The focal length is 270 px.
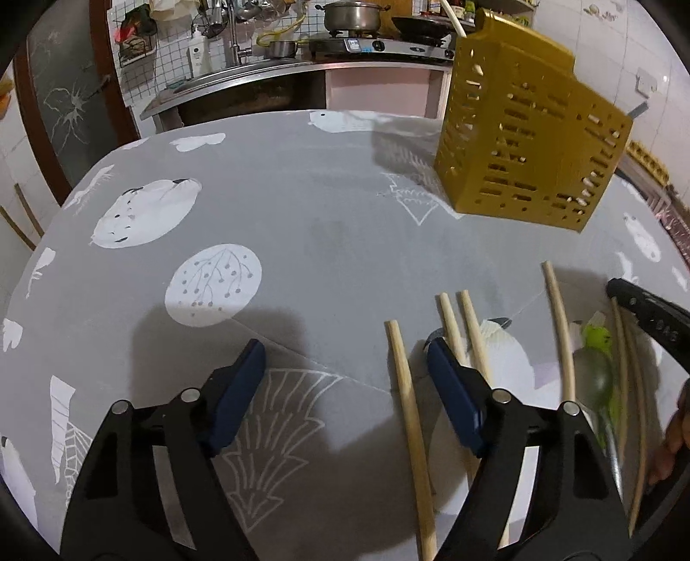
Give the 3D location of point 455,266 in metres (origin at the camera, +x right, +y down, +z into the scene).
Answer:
(0.066, -0.005, 0.149)

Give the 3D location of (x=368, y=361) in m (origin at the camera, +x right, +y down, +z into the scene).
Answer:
(0.011, 0.039, 0.115)

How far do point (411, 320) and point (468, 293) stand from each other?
39 mm

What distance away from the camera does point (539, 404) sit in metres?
0.096

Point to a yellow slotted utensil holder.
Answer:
(530, 146)

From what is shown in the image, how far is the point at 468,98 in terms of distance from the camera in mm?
138

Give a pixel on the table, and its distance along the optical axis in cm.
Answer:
[302,215], 17.2 cm

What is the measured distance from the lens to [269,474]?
3.21 inches

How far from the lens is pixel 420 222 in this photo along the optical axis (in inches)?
6.73

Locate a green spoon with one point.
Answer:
(597, 366)

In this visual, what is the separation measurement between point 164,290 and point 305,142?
18.8 cm

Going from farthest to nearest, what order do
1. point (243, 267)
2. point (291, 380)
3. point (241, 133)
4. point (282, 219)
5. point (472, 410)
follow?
point (241, 133), point (282, 219), point (243, 267), point (291, 380), point (472, 410)

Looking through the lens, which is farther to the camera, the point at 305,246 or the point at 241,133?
the point at 241,133

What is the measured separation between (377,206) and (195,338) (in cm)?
14.1

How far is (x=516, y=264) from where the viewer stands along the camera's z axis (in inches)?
5.96

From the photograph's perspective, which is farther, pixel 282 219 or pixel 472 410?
pixel 282 219

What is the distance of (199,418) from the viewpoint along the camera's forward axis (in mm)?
64

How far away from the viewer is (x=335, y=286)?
139 millimetres

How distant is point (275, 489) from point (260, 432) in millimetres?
26

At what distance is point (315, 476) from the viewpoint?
0.083 metres
